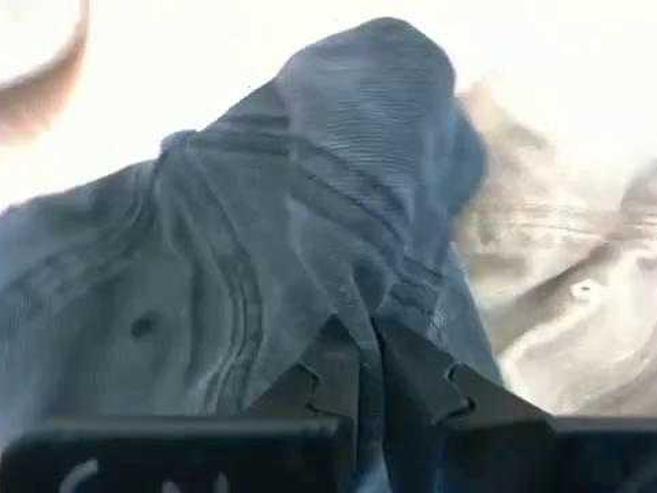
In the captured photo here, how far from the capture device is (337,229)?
10.6 centimetres

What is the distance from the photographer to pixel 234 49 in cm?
18.6

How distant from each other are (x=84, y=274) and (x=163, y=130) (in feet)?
0.26

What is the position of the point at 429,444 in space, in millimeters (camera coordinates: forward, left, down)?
(63, -14, 28)

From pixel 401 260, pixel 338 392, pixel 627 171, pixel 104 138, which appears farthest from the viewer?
pixel 104 138

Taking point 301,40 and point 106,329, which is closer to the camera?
point 106,329

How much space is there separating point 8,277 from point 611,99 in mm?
225

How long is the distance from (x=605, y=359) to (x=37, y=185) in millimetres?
242

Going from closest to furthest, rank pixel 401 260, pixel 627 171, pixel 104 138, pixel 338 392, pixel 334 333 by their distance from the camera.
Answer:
pixel 338 392 < pixel 334 333 < pixel 401 260 < pixel 627 171 < pixel 104 138

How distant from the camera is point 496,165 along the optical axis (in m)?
0.17

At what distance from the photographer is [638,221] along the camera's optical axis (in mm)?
169

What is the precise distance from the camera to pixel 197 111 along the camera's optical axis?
188 mm

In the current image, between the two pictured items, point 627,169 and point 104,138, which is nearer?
point 627,169

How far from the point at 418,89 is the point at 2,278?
14.0 cm

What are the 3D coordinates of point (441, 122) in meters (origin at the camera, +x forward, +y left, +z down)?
(0.129, -0.033, -0.036)

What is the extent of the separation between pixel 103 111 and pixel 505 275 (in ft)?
0.59

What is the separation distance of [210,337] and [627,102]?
178 mm

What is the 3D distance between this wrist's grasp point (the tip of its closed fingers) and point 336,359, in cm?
3.3

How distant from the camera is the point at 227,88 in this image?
187 millimetres

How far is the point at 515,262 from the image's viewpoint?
6.33 inches

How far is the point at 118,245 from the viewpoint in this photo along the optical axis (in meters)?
0.14

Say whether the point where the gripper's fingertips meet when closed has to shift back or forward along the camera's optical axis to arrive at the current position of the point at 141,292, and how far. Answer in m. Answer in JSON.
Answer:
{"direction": "forward", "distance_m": 0.025}

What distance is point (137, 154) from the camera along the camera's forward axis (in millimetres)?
190

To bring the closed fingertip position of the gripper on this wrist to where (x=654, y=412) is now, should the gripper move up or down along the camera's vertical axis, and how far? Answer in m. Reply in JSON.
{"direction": "down", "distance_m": 0.042}

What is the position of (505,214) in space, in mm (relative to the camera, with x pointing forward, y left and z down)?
(164, -65, -12)

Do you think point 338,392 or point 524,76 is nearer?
point 338,392

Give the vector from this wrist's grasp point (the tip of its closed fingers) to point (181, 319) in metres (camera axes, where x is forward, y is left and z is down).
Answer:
(0.019, 0.051, 0.002)
